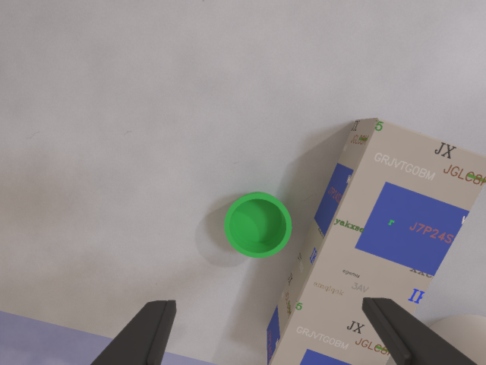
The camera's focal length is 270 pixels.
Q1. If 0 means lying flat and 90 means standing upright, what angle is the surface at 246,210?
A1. 0°

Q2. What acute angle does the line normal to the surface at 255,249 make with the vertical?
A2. 81°

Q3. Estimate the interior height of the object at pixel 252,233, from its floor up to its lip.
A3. 1.0 centimeters

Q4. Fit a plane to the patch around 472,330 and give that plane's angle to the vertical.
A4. 6°

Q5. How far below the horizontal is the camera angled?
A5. 78°

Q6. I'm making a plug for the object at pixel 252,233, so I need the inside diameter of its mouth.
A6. 2.8 centimeters

